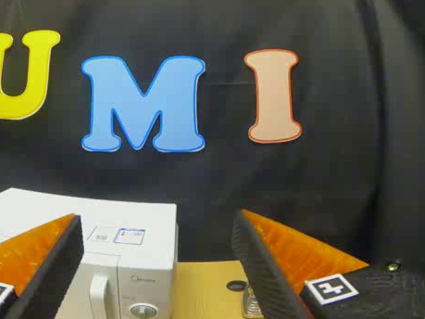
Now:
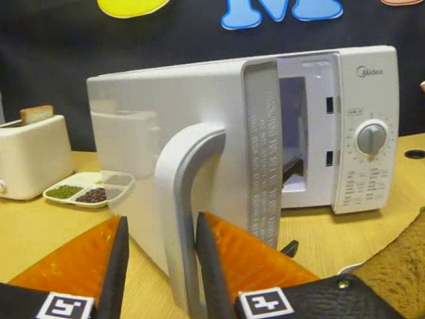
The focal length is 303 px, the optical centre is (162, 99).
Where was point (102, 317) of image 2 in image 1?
on the gripper
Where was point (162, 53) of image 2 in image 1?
[23, 155]
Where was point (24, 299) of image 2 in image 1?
on the gripper
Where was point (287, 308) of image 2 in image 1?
on the gripper
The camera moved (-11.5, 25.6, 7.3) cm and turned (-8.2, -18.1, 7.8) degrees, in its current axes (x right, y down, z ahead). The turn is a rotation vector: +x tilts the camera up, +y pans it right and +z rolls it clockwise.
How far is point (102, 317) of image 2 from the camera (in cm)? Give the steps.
Match in image 1: it moves with the camera, so can't triangulate
Estimated depth ≈ 6.4 cm
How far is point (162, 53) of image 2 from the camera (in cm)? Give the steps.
Match in image 1: (23, 155)
Lens distortion: too large to triangulate
Estimated depth ≈ 87.8 cm
